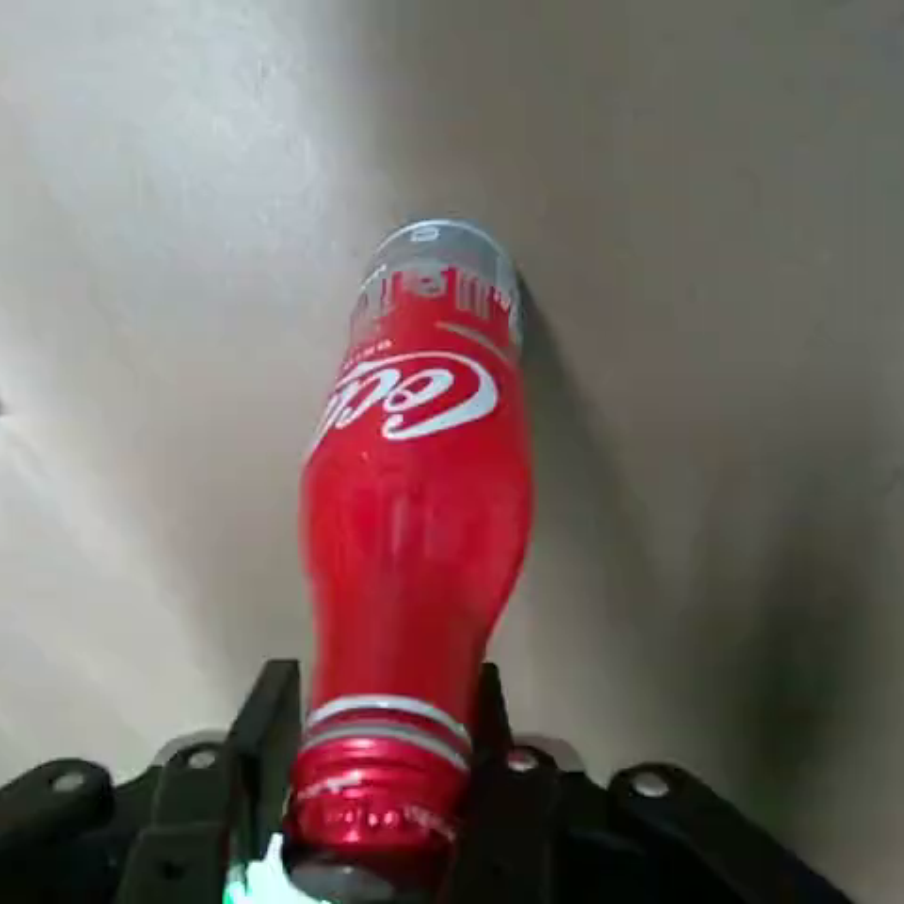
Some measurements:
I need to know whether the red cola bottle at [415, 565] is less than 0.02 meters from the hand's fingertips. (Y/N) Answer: N.
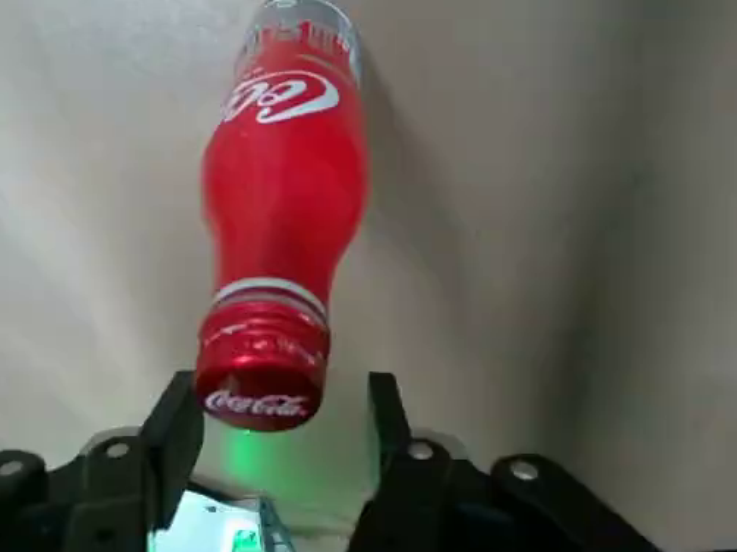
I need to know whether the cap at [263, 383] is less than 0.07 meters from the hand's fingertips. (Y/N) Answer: Y.
